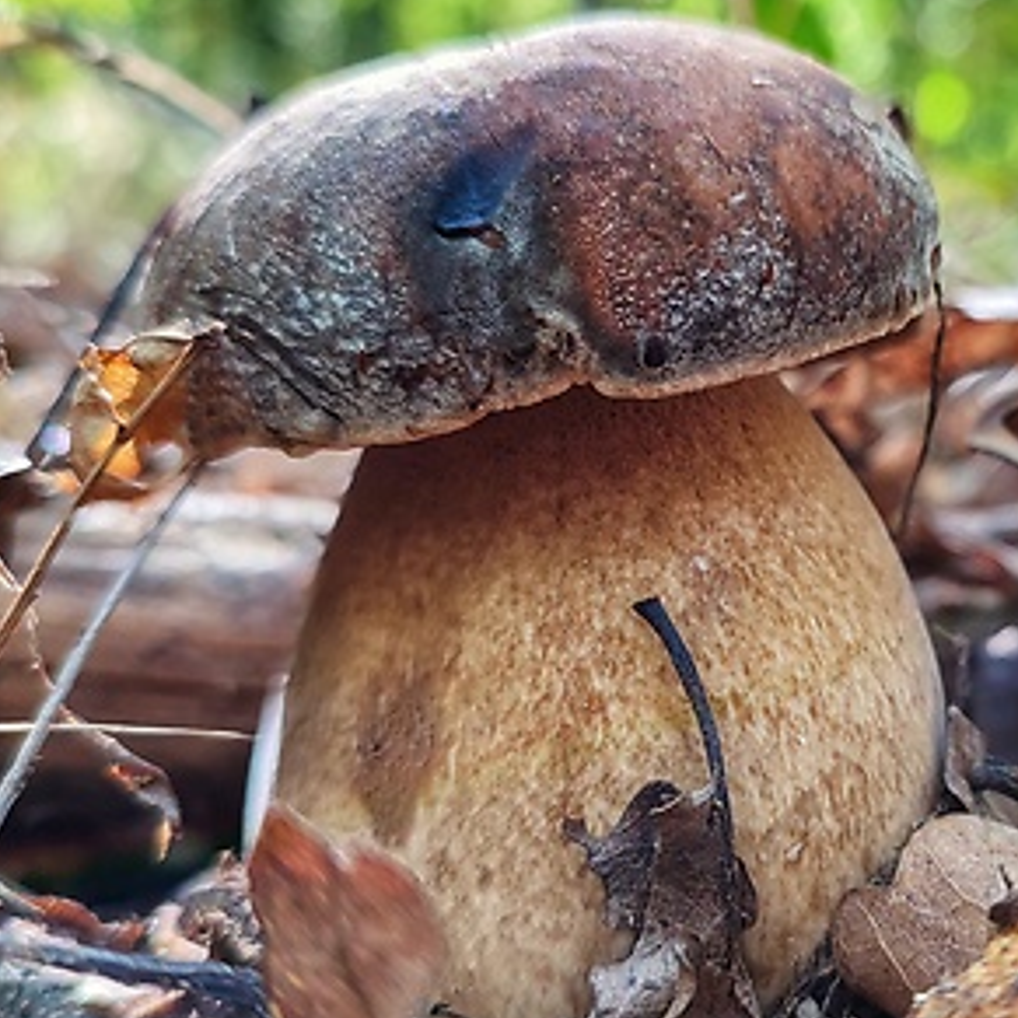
### Does the mushroom @ (x=575, y=467) fit in 3.8cm of space side to side? Reply YES or NO.
NO

### 3cm wide hole, the mushroom stipe base pass or not
Reply YES or NO.
NO

### Please, the length of the dark brown mushroom cap in cm? Use a full sentence.
Measured along its longest side, the dark brown mushroom cap is about 8.0cm.

